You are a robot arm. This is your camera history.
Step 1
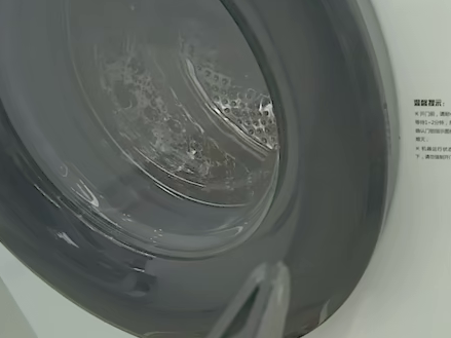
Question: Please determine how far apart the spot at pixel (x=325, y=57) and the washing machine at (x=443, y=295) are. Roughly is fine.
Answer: That's roughly 9 in.

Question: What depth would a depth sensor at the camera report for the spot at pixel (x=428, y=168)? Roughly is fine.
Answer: It's about 14 in away.

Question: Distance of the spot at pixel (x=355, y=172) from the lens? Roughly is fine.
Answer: It's 13 in away.

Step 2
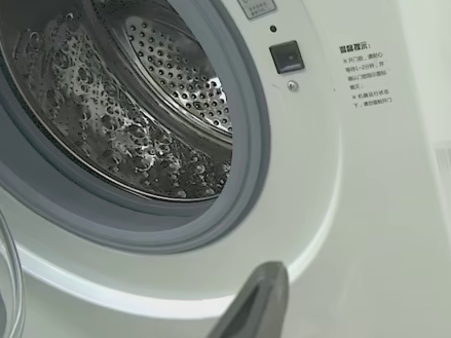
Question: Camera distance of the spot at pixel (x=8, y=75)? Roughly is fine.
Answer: The spot at pixel (x=8, y=75) sits about 23 in away.

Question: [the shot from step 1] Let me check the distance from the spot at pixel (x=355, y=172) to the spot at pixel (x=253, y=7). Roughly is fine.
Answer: 5 in or so.

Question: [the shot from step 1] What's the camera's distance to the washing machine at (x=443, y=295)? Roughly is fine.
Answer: Maybe 15 in.

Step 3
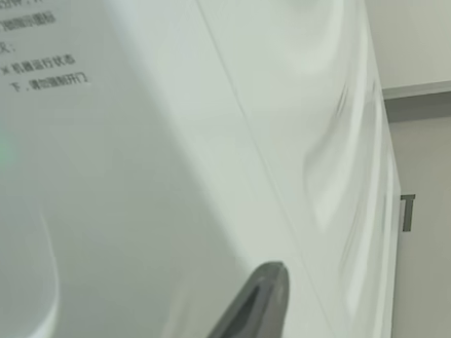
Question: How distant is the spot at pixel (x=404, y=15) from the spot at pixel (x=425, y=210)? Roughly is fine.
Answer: That's roughly 11 in.

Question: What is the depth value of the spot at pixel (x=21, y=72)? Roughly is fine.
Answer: 8 in from the camera.

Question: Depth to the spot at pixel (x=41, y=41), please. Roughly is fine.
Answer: Close to 7 in.

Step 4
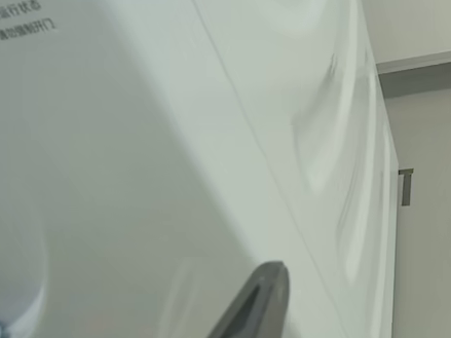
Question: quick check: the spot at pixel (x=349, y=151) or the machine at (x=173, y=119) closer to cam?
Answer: That's the machine at (x=173, y=119).

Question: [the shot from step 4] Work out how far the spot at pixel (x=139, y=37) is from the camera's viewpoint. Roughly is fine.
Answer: The depth is 7 in.

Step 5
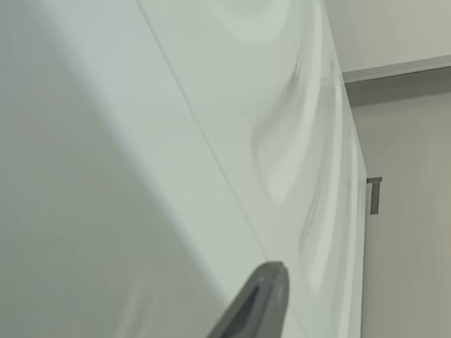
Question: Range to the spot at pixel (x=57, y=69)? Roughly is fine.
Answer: The spot at pixel (x=57, y=69) sits about 7 in away.

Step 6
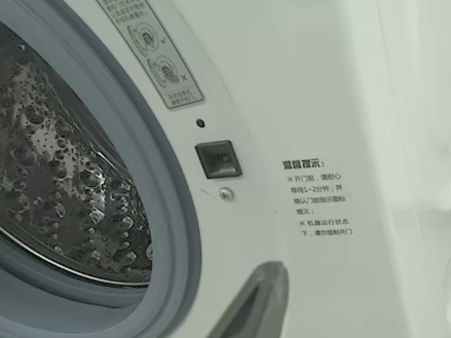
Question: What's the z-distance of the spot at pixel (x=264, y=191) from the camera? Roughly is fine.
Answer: That's 11 in.

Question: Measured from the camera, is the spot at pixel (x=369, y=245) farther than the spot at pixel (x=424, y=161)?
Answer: No.

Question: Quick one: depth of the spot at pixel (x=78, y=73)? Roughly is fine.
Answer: Looks like 12 in.

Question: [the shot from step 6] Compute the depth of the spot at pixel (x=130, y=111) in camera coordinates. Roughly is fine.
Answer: I'd estimate 12 in.

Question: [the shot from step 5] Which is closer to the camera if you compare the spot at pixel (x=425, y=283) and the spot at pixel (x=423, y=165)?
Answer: the spot at pixel (x=425, y=283)

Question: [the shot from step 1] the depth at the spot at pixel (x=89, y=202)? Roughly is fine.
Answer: The depth is 22 in.

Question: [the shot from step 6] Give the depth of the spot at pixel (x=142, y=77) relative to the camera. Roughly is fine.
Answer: Approximately 11 in.

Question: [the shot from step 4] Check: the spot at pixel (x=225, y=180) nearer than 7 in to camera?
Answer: No.

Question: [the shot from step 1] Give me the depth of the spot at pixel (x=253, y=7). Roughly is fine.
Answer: Close to 13 in.

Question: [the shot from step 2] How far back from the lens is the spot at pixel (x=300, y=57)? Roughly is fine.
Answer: Maybe 15 in.

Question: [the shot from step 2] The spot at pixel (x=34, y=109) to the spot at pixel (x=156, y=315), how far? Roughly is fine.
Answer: Approximately 10 in.

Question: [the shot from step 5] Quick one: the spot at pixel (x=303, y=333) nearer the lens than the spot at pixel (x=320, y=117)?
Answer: Yes.

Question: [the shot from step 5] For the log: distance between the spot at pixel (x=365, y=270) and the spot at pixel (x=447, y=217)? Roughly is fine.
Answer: ~5 in

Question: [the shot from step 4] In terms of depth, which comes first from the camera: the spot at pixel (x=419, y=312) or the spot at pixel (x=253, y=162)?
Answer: The spot at pixel (x=253, y=162) is closer.

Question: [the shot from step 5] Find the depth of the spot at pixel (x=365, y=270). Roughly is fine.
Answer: Depth: 23 in.

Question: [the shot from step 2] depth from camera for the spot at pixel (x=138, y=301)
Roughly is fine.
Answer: That's 23 in.

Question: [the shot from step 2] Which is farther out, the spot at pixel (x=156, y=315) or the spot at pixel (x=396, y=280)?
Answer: The more distant is the spot at pixel (x=156, y=315).

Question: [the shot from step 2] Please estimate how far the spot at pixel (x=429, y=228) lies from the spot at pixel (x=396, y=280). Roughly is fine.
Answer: About 3 in.

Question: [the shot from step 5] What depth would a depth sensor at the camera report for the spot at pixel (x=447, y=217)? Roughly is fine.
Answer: Around 24 in.

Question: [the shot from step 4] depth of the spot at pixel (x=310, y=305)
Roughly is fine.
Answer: The depth is 12 in.

